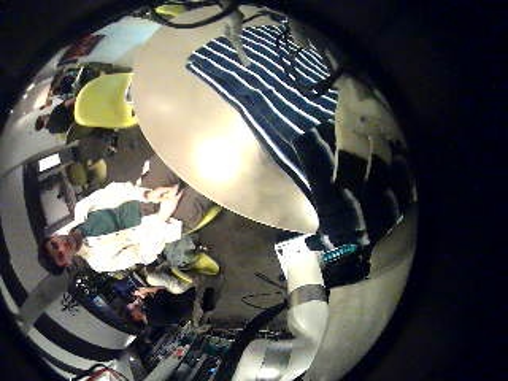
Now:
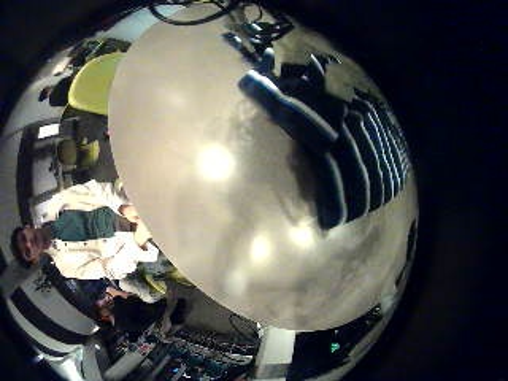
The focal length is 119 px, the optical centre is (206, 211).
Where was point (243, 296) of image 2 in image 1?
[248, 194]
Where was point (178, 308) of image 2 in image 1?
[207, 296]
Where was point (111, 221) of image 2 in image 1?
[137, 209]
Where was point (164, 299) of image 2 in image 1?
[192, 288]
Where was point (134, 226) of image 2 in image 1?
[157, 207]
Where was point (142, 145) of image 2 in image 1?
[170, 124]
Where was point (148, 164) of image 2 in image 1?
[176, 132]
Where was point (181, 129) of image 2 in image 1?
[191, 111]
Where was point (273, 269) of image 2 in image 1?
[255, 161]
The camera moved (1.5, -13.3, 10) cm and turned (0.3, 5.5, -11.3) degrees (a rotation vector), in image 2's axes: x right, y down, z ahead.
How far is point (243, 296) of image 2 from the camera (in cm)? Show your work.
Same point in image 1: (248, 194)
Lens distortion: too large to triangulate
Depth by eye ≈ 13.7 cm
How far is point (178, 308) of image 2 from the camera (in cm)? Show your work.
Same point in image 1: (207, 296)
Lens distortion: too large to triangulate
Depth by eye ≈ 111.6 cm
